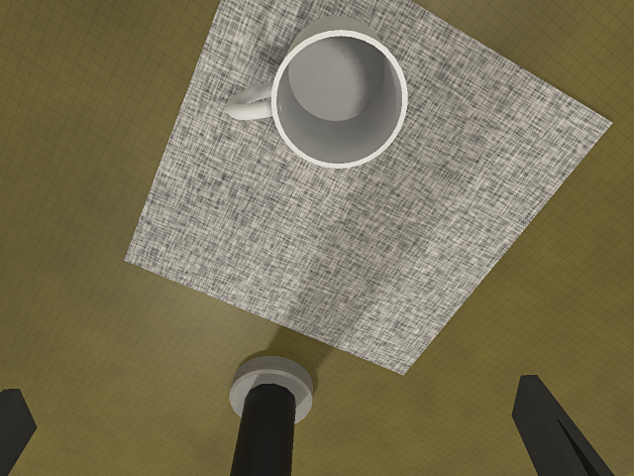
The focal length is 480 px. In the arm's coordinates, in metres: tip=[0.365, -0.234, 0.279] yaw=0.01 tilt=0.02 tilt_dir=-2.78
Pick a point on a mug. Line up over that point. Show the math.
Mug: at (332, 94)
Going straight down, the gripper lands at: (313, 78)
Offset right in the image ~ 0.014 m
Offset up in the image ~ -0.012 m
Image right, in the arm's axes = (cos(yaw), sin(yaw)) = (cos(0.01), sin(0.01)) = (1.000, 0.010)
Image up, in the arm's axes = (-sin(yaw), cos(yaw)) = (-0.010, 1.000)
Move = offset right * image right + offset up * image up = 0.014 * (1.000, 0.010) + (-0.012) * (-0.010, 1.000) = (0.014, -0.012) m
New position = tip + move = (0.365, -0.234) + (0.014, -0.012) = (0.379, -0.246) m
Distance to move = sqrt(0.014**2 + (-0.012)**2) = 0.018 m
Already lined up (within 0.02 m)? 0.018 < 0.02, so yes
